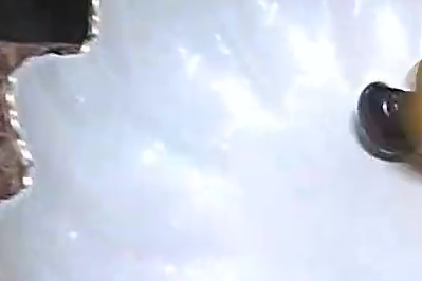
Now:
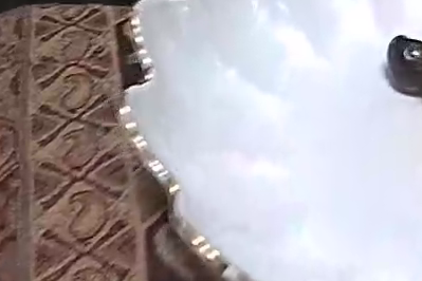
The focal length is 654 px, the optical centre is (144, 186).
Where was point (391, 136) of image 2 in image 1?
[361, 212]
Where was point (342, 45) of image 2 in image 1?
[299, 97]
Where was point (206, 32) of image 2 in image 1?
[116, 93]
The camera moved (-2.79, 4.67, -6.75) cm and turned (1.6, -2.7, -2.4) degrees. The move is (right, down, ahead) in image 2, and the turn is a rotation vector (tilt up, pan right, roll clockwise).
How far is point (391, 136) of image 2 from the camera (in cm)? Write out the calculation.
Same point in image 1: (361, 212)
Lens distortion: too large to triangulate
Estimated depth ≈ 29.5 cm
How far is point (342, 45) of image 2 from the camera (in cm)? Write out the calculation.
Same point in image 1: (299, 97)
Lens distortion: too large to triangulate
Estimated depth ≈ 32.3 cm
